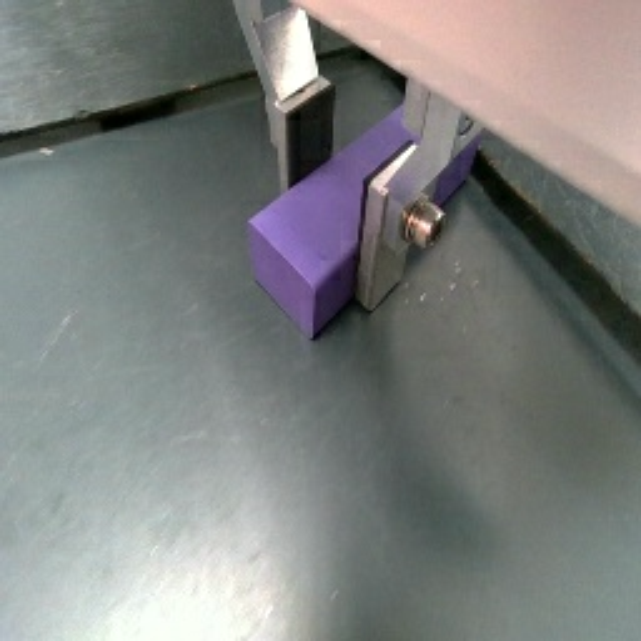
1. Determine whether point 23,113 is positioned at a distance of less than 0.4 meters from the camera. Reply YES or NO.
YES.
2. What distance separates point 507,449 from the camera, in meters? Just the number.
0.117
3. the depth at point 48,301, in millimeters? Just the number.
140
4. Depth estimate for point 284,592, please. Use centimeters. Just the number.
9.7
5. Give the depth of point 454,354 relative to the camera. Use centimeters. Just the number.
13.3
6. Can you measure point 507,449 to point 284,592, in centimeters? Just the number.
7.2
